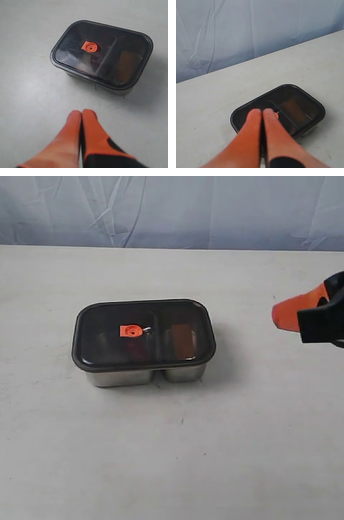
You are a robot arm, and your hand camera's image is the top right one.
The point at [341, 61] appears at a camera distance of 73.2 centimetres.
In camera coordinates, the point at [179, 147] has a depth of 46.2 centimetres.
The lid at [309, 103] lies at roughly 47.2 centimetres from the camera.
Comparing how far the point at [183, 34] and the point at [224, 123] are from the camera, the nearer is the point at [224, 123].
